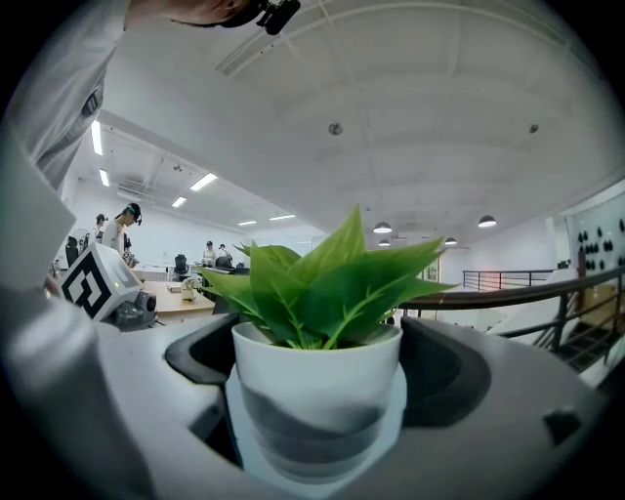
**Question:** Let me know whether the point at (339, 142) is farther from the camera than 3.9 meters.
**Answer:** no

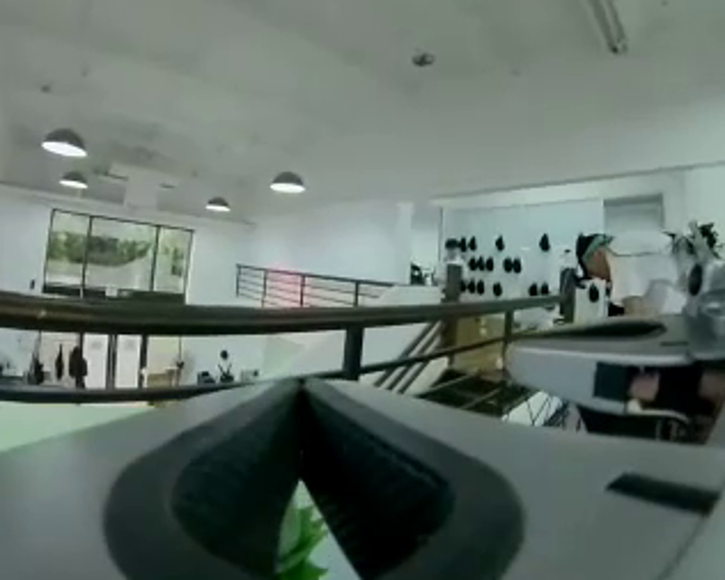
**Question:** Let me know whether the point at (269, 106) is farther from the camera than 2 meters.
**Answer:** yes

